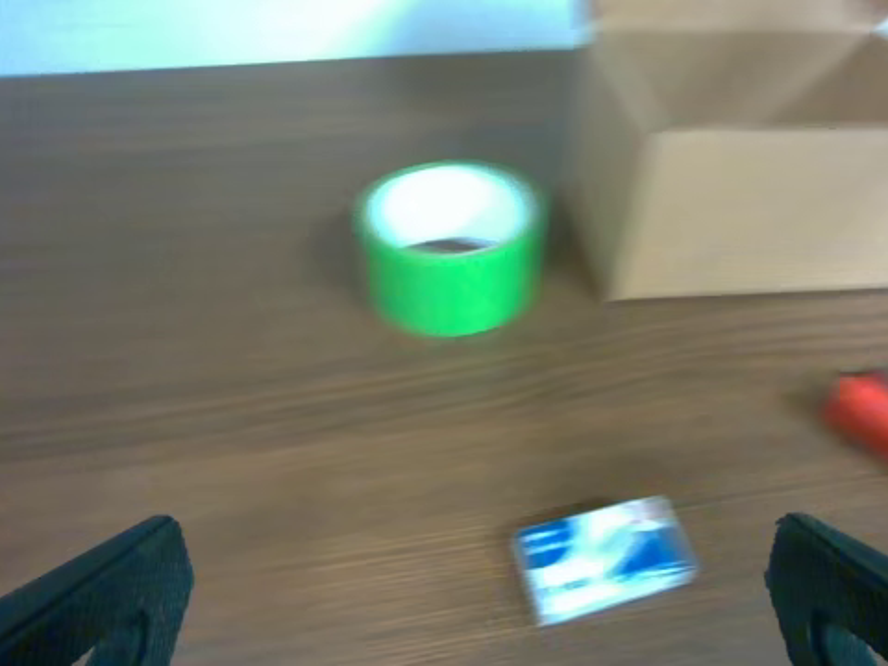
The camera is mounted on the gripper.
from the fingertips, is the green tape roll under 200 millimeters away no
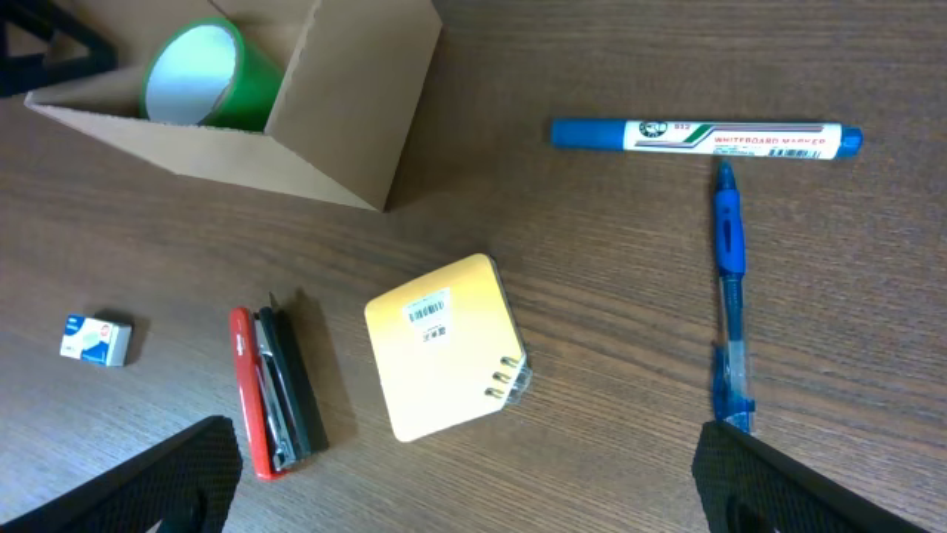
from the fingertips, is the white-blue marker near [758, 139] under 430 millimeters away yes
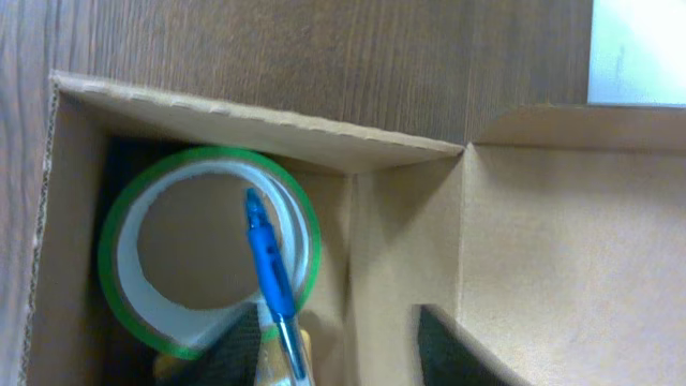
from the fingertips, is the green tape roll under 50 millimeters away no
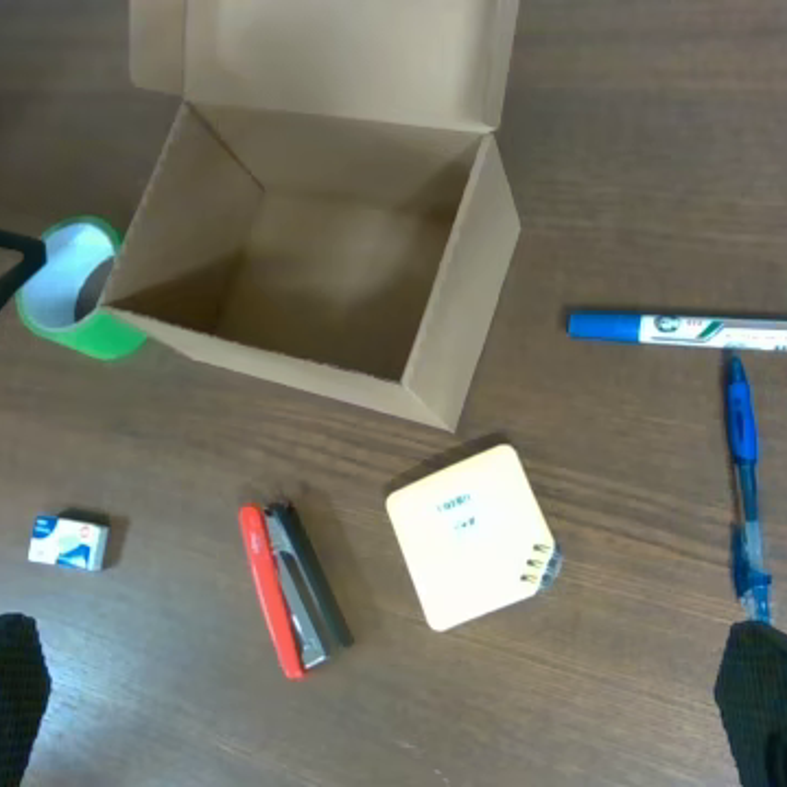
from the fingertips, is the white-blue marker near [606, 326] under 540 millimeters away yes
